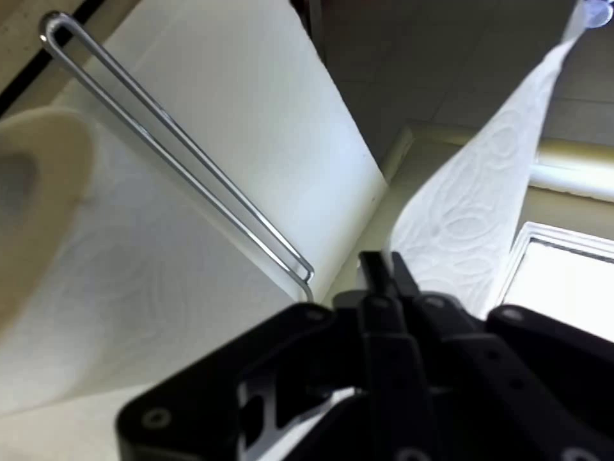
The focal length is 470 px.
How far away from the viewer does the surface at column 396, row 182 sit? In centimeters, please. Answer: 53cm
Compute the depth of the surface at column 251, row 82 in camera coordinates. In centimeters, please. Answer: 34cm
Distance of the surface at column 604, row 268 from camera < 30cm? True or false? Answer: False
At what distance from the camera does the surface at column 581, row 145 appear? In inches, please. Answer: 18in
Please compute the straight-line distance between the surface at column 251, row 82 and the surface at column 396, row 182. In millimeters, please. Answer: 241mm
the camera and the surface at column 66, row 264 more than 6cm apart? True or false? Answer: True
